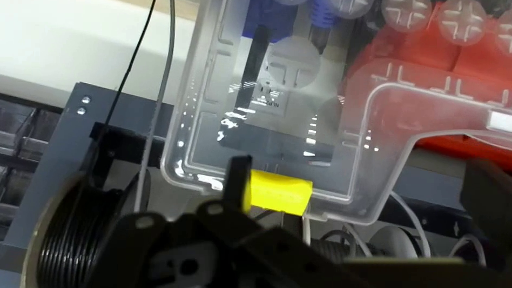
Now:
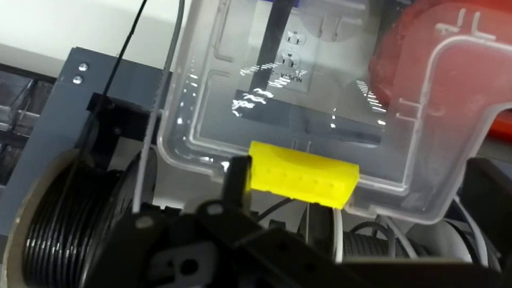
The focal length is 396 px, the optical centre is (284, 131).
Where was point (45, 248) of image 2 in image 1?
[57, 257]
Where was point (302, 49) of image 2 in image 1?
[270, 93]
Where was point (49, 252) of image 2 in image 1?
[61, 260]
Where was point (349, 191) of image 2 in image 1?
[305, 201]
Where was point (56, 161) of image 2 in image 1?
[65, 182]
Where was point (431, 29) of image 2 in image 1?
[368, 78]
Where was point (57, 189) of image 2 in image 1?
[67, 207]
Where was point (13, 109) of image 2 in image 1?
[18, 136]
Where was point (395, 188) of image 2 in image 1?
[342, 198]
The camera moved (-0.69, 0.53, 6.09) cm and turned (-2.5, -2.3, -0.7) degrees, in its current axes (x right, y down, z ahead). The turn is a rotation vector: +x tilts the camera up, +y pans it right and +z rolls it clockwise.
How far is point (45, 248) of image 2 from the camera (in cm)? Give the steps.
Same point in image 1: (57, 257)
Lens distortion: small
Without the rotation = (57, 257) rotated by (2.5, 2.3, 0.7) degrees = (79, 233)
Disparity in x = 79 - 45 = 34 px
Pixels from centre = 79 - 284 = -205 px
Depth = (focal length × move right - pixels from centre × move ahead) / disparity = (396 × (-0.69) - (-205) × 6.09) / 34 = (-273.24 - (-1248.45)) / 34 = 975.21 / 34 = 28.7 cm
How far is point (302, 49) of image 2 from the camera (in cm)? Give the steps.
Same point in image 1: (270, 93)
Lens distortion: small
Without the rotation = (270, 93) rotated by (2.5, 2.3, 0.7) degrees = (286, 75)
Disparity in y = 75 - 49 = 26 px
Pixels from centre = 75 - 131 = -56 px
Depth = (focal length × move down - pixels from centre × move ahead) / disparity = (396 × 0.53 - (-56) × 6.09) / 26 = (209.88 - (-341.04)) / 26 = 550.92 / 26 = 21.2 cm
